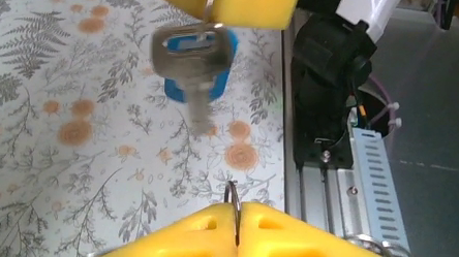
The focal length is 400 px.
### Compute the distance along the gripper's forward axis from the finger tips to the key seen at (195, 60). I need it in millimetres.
Estimated 40 mm.

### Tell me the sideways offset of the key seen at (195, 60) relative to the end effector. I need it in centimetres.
Approximately 1.2 cm to the left.

